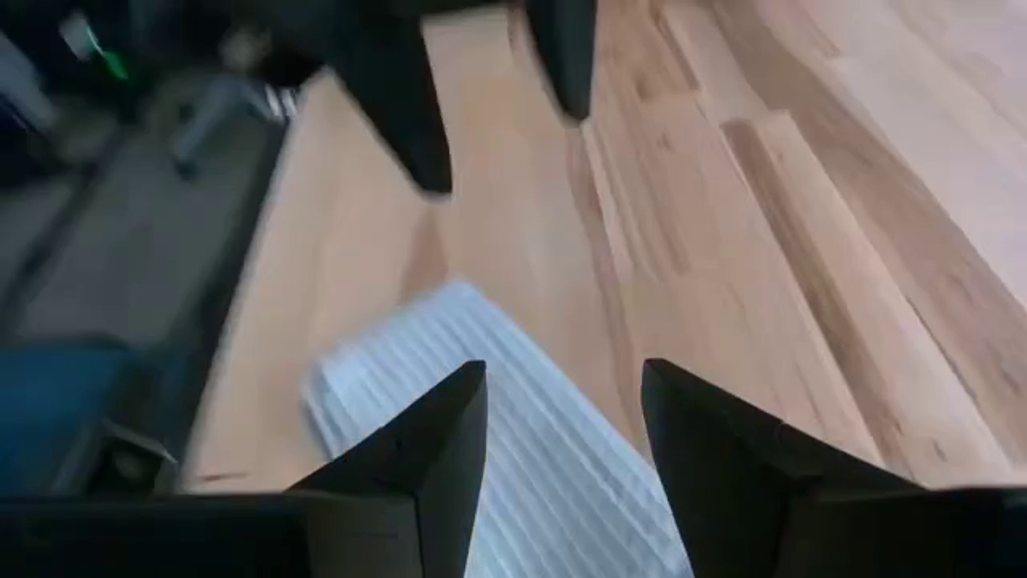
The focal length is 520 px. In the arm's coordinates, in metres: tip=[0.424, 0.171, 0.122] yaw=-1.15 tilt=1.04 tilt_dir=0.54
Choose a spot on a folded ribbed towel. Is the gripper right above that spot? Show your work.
Folded ribbed towel: at (387, 362)
Going straight down, the gripper lands at: (609, 531)
Gap right in the image ≈ -0.101 m
Gap up in the image ≈ 0.083 m
Image right, in the arm's axes = (cos(yaw), sin(yaw)) = (cos(-1.15), sin(-1.15)) = (0.408, -0.913)
Image up, in the arm's axes = (-sin(yaw), cos(yaw)) = (0.913, 0.408)
Move = gap right × image right + gap up × image up = -0.101 × (0.408, -0.913) + 0.083 × (0.913, 0.408) = (0.035, 0.126) m
New position = tip + move = (0.424, 0.171) + (0.035, 0.126) = (0.459, 0.297) m
Length of the move = √(0.035² + 0.126²) = 0.131 m
Lined up (within 0.02 m)? 0.131 ≥ 0.02, so no
